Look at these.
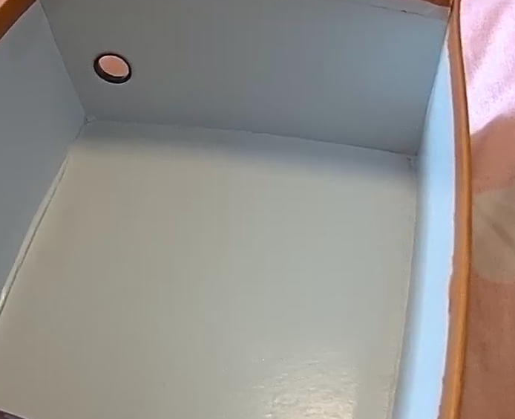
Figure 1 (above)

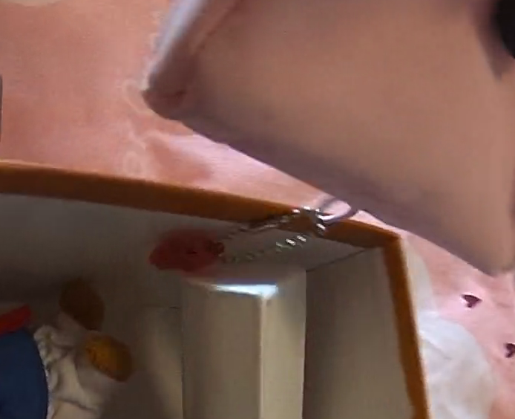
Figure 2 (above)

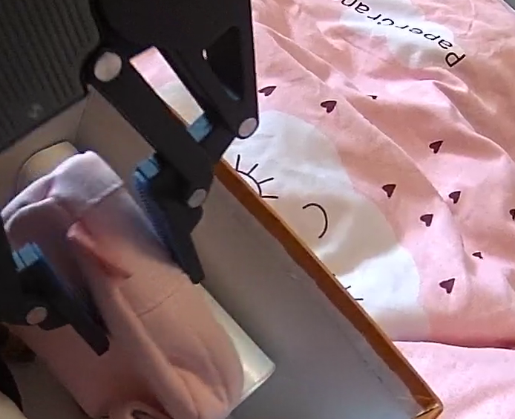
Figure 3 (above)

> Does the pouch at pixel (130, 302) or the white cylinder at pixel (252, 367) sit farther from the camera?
the white cylinder
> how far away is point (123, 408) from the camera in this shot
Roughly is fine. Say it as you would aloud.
twenty centimetres
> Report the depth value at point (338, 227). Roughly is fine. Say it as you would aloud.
thirty-five centimetres
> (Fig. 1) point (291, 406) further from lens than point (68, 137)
no
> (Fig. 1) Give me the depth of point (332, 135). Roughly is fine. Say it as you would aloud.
thirty centimetres
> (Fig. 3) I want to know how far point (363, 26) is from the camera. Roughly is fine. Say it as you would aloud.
fifty-six centimetres
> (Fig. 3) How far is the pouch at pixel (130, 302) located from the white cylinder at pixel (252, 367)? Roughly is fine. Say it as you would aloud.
six centimetres
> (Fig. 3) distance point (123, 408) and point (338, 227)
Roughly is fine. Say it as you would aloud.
twenty centimetres
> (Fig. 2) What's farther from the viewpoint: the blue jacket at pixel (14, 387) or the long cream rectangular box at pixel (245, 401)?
the blue jacket
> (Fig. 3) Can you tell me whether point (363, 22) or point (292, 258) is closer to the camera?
point (292, 258)
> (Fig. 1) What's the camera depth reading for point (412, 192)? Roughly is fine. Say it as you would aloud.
twenty-nine centimetres
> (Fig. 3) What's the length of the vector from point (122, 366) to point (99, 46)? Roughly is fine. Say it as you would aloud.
thirteen centimetres
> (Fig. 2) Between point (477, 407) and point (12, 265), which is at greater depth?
point (477, 407)
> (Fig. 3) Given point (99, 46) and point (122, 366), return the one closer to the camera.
point (99, 46)
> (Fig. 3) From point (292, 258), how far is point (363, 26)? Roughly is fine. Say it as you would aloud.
forty-three centimetres
